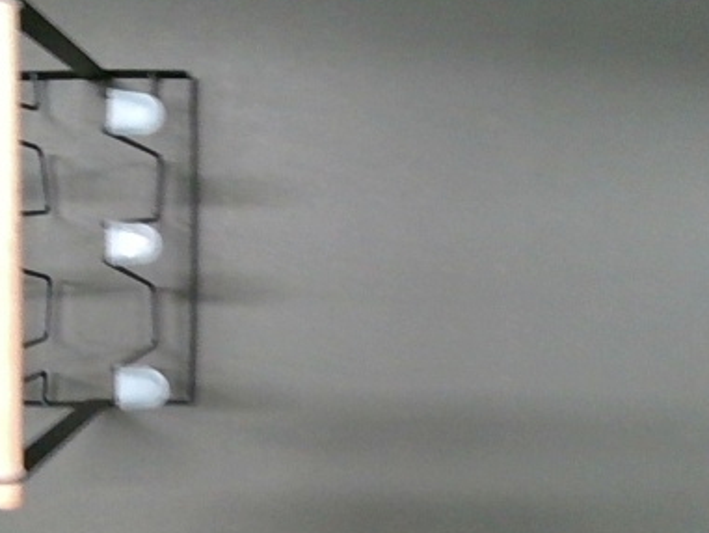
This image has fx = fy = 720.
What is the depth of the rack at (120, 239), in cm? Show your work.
True size ≈ 23.1 cm
Opposite edges: (38, 11), (46, 460)
Size in pixels = sqrt((46 - 38)^2 + (460 - 11)^2) = 449 px
Depth = focal length * true size / size in pixels = 720 * 23.1 / 449 = 37.0 cm
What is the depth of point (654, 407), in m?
0.519
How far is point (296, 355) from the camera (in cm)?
51.7
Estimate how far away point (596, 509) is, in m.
0.532
